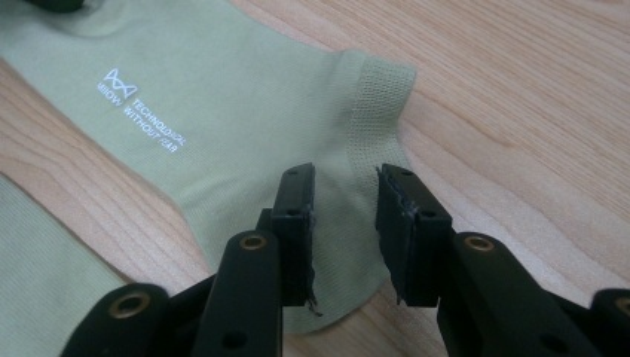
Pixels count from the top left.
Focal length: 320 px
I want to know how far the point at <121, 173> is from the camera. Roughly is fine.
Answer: Maybe 5 in.
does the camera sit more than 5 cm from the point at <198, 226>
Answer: Yes.
